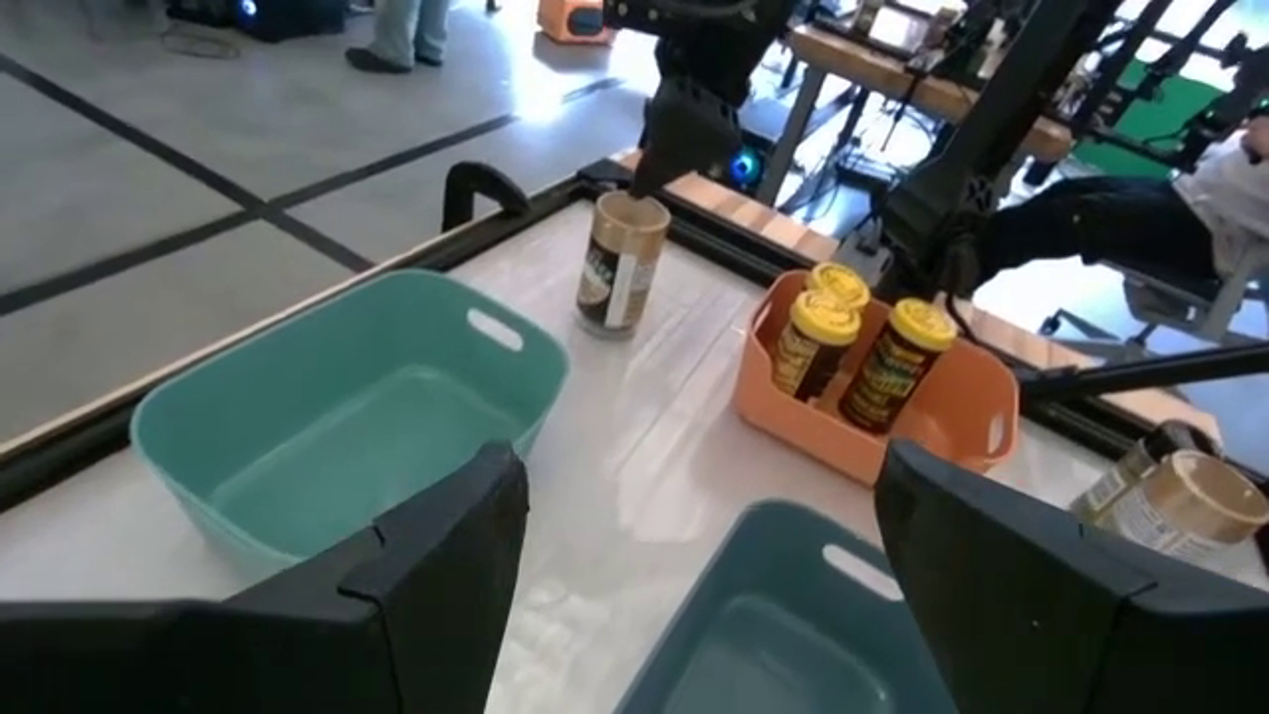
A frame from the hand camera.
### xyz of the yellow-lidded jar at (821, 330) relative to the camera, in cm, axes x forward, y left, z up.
(44.9, -12.7, 2.3)

